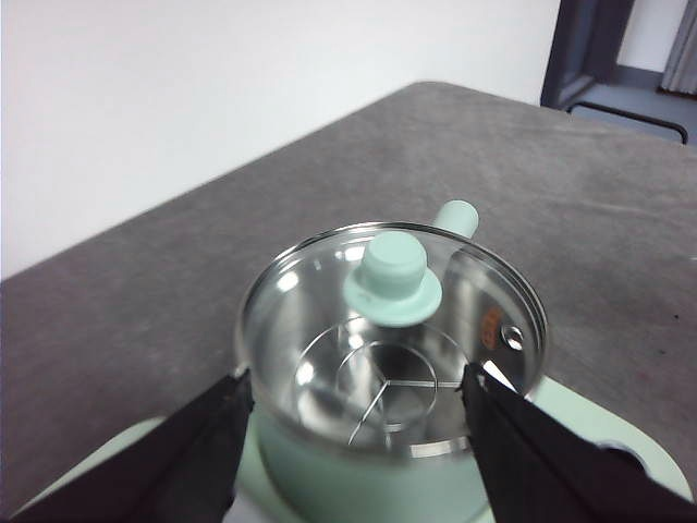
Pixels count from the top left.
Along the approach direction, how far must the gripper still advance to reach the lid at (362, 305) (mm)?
Around 112 millimetres forward.
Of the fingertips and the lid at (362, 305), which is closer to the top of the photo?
The lid at (362, 305) is closer to the top edge than the fingertips.
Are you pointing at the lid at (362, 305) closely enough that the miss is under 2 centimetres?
No.
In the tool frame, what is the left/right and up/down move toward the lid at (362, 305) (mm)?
Shift 1 millimetre right and 33 millimetres down.
